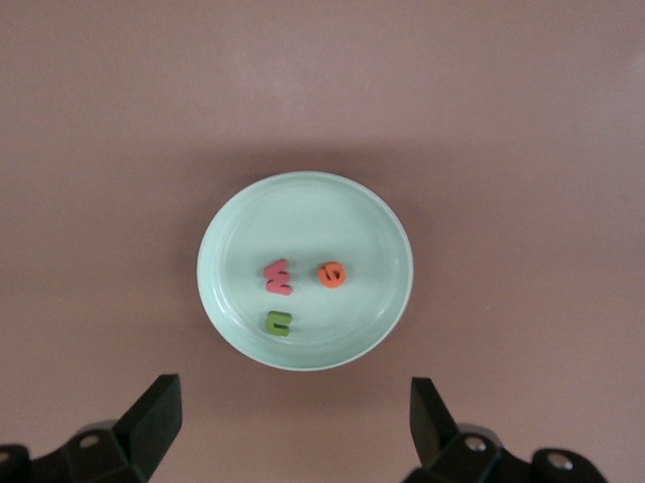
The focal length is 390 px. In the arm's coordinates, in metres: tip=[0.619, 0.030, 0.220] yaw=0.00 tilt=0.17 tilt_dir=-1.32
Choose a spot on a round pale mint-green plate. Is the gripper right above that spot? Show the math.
Round pale mint-green plate: pixel (309, 218)
Going straight down, the gripper lands at: (301, 242)
Gap right in the picture ≈ 0.008 m
Gap up in the picture ≈ 0.024 m
Picture right, in the arm's axes = (cos(yaw), sin(yaw)) = (cos(0.00), sin(0.00)) = (1.000, 0.000)
Picture up, in the arm's axes = (-sin(yaw), cos(yaw)) = (0.000, 1.000)
Move = gap right · picture right + gap up · picture up = 0.008 · (1.000, 0.000) + 0.024 · (0.000, 1.000) = (0.008, 0.024) m
Target = tip + move = (0.619, 0.030) + (0.008, 0.024) = (0.627, 0.054) m
Length of the move = √(0.008² + 0.024²) = 0.025 m
Lined up (within 0.02 m)? 0.025 ≥ 0.02, so no
